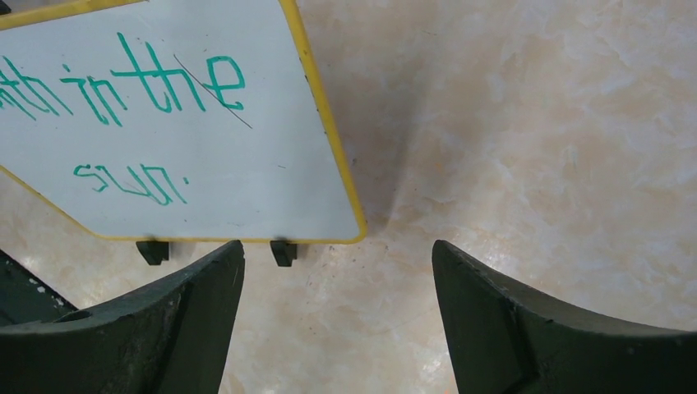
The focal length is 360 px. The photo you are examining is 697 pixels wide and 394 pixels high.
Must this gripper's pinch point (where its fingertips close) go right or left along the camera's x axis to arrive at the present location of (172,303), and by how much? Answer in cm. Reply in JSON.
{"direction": "left", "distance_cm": 3.8}

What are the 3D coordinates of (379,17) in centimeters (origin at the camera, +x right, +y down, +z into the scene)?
(2.7, -16.3, 31.7)

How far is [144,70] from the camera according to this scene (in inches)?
7.68

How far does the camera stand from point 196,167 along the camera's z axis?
0.253m

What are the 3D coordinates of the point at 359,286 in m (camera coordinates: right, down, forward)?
(0.010, 0.080, 0.327)

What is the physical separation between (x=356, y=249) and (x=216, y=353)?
0.218 m

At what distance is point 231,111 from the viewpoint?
0.679 ft

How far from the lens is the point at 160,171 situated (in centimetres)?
26.4

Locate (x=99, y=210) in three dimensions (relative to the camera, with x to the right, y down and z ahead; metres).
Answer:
(-0.231, 0.010, 0.325)

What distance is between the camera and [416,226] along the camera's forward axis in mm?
312

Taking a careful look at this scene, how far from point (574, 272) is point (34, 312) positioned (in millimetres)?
592

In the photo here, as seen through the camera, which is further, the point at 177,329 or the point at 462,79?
the point at 462,79

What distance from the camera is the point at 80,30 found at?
0.182 metres

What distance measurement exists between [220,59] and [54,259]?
1.324 feet

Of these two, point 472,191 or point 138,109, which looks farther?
point 472,191

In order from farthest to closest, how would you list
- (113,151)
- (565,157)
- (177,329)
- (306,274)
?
1. (306,274)
2. (565,157)
3. (113,151)
4. (177,329)

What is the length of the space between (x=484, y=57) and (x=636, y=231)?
0.181 meters

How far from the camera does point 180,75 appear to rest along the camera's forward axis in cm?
19.3

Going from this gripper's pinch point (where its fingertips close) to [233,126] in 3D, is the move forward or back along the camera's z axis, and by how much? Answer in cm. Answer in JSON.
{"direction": "forward", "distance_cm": 6.8}

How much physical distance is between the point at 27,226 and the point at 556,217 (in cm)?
58.4

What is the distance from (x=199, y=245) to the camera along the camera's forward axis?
0.371 metres

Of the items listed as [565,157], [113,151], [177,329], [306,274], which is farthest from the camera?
[306,274]

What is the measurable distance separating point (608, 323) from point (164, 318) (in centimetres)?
9.5

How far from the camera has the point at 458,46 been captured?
30.0 centimetres

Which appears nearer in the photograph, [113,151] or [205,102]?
[205,102]

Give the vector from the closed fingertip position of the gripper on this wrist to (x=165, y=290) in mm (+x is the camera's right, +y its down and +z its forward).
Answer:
(-42, 2, -61)

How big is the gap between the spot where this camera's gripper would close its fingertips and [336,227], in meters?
0.135
